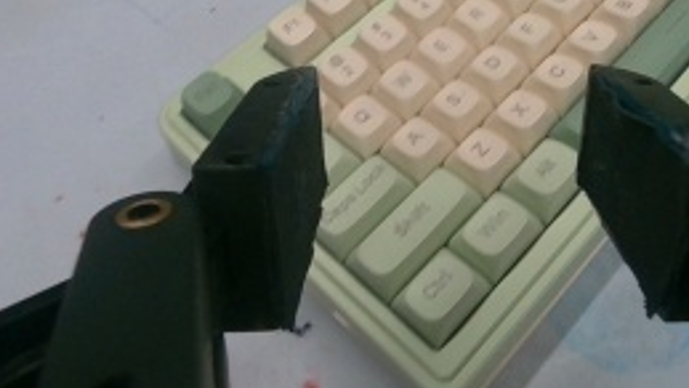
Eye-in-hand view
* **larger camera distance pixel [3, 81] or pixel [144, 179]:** Pixel [3, 81].
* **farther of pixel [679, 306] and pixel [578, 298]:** Pixel [578, 298].
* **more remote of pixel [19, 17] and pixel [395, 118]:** Pixel [19, 17].
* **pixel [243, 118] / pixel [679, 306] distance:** 72 millimeters.
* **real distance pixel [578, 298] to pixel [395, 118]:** 80 millimeters.
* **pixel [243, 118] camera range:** 95 millimeters.
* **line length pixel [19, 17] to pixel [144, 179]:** 146 millimeters.
